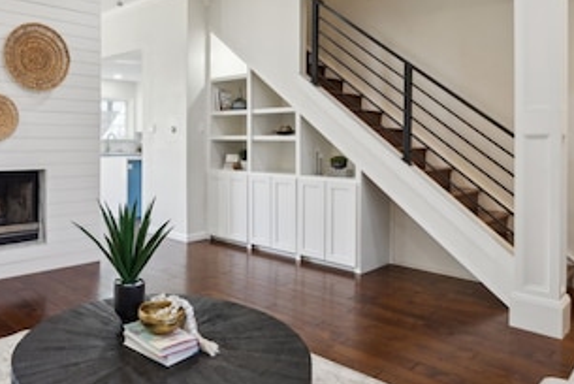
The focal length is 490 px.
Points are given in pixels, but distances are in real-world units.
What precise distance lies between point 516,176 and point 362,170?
1.32 meters

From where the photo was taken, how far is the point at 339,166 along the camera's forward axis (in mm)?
5009

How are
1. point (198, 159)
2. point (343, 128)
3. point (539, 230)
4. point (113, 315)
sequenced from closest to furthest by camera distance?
point (113, 315) → point (539, 230) → point (343, 128) → point (198, 159)

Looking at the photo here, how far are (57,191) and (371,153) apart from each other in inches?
114

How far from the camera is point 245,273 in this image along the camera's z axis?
4611mm

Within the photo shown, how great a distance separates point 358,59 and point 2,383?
176 inches

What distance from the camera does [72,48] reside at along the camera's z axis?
421 cm

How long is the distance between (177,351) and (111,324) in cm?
41

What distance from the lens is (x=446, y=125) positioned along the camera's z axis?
500 centimetres

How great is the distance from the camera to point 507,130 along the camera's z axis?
14.7ft

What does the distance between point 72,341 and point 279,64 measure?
13.1ft

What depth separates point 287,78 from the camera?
515cm

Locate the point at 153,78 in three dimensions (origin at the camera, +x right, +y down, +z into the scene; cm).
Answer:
(-169, -143, 582)

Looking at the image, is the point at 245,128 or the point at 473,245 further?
the point at 245,128

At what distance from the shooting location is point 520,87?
3593mm

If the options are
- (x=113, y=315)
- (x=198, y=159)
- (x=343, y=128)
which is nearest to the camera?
(x=113, y=315)

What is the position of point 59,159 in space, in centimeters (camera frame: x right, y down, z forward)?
(-214, -30, 423)

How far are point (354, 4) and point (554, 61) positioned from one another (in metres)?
2.50

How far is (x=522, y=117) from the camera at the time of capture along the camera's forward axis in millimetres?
3600

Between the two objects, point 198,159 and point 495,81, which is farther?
point 198,159

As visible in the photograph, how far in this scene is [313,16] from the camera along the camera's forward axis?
16.9ft

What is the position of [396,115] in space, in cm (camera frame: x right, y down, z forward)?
(103, -80, 530)

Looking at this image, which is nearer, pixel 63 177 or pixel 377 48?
pixel 63 177
